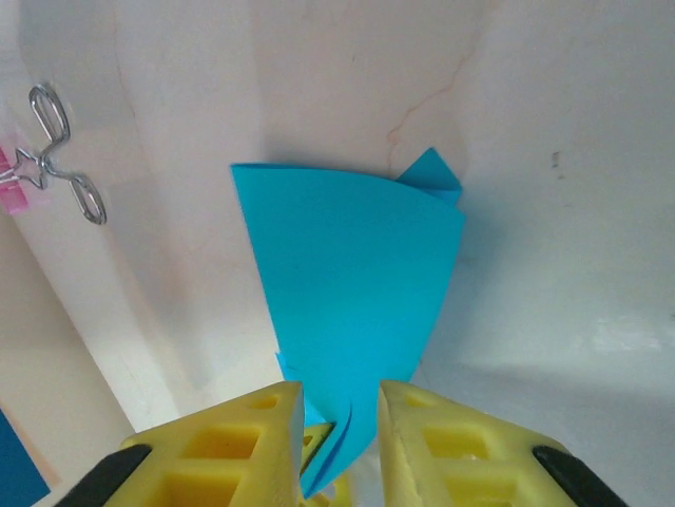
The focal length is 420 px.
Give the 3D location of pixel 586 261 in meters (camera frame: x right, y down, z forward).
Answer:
(0.057, 0.002, 0.093)

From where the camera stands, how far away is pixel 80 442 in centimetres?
64.4

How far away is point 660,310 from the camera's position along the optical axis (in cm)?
8.7

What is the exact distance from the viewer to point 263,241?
0.171 meters

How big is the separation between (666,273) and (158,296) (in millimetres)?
301

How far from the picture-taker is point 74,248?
43.9 centimetres

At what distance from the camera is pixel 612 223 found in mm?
86

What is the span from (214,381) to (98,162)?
17.4 cm

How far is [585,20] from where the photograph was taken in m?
0.076

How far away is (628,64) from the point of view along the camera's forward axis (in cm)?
7.4

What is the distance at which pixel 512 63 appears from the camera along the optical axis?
3.42 inches

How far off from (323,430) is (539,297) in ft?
0.413

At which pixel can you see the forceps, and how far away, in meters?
[49,162], 0.363 meters

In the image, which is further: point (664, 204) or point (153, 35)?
point (153, 35)

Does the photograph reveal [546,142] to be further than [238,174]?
No

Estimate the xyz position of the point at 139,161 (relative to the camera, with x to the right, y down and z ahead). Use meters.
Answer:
(-0.111, -0.052, 0.234)

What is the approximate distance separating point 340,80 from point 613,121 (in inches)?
2.75

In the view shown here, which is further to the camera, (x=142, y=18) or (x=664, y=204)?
(x=142, y=18)
